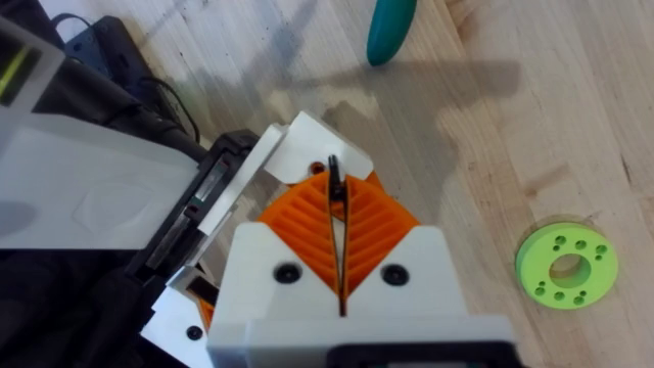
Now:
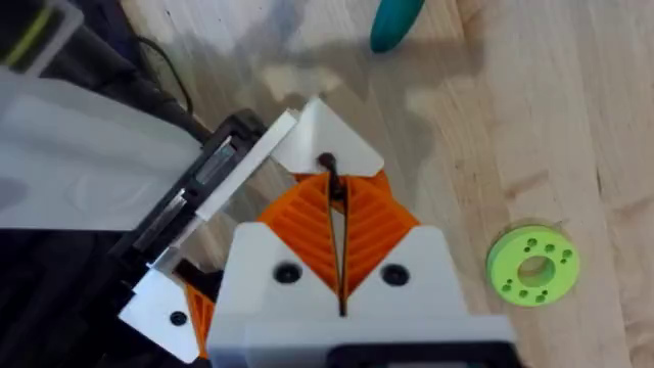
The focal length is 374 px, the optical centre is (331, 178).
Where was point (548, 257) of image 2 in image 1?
[580, 254]
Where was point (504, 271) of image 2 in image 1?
[534, 273]
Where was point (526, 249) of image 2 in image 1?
[555, 248]
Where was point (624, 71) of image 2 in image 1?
[635, 52]
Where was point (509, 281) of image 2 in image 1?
[542, 283]
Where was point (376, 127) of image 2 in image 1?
[384, 137]
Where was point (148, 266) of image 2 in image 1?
[166, 285]
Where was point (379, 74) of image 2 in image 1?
[380, 86]
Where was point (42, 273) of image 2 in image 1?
[98, 311]
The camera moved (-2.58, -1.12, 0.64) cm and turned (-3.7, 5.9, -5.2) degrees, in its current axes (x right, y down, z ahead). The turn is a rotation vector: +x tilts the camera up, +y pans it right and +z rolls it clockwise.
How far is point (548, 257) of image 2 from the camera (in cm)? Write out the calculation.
Match in image 1: (580, 254)
Lens distortion: small
Without the rotation = (580, 254) rotated by (3.7, -5.9, 5.2) degrees = (519, 244)
Parallax in x = 519 - 548 = -29 px
Pixels from centre = 519 - 331 = 188 px
Depth = (focal length · move right - pixels from centre · move ahead) / parallax = (374 · (-2.58) - 188 · 0.64) / (-29) = (-964.92 - 120.32) / (-29) = -1085.24 / (-29) = 37.4 cm
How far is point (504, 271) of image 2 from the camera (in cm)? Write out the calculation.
Match in image 1: (534, 273)
Lens distortion: small
Without the rotation = (534, 273) rotated by (3.7, -5.9, 5.2) degrees = (476, 259)
Parallax in x = 476 - 504 = -28 px
Pixels from centre = 476 - 331 = 145 px
Depth = (focal length · move right - pixels from centre · move ahead) / parallax = (374 · (-2.58) - 145 · 0.64) / (-28) = (-964.92 - 92.8) / (-28) = -1057.72 / (-28) = 37.8 cm
